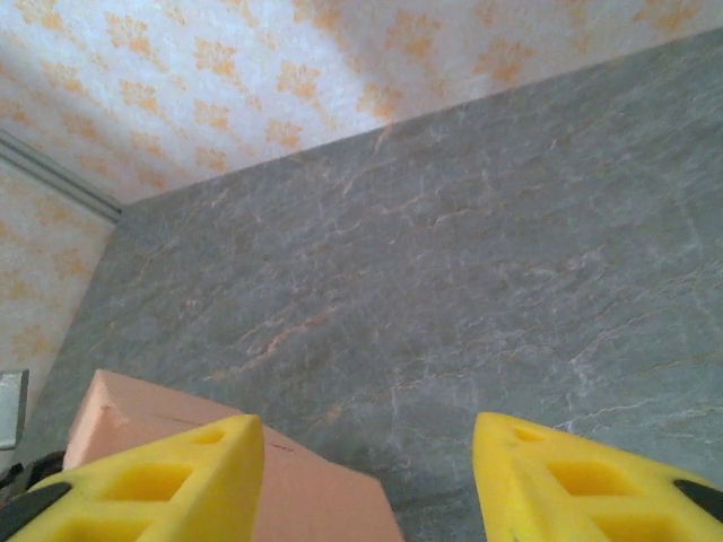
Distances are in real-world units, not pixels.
the spot at <130, 122> → the spot at <468, 76> length: 18.1 in.
foreground pick, the spot at <130, 122> vs the spot at <350, 202>: The spot at <350, 202>.
range delta the spot at <64, 121> minus the spot at <219, 437>: 21.6 in.
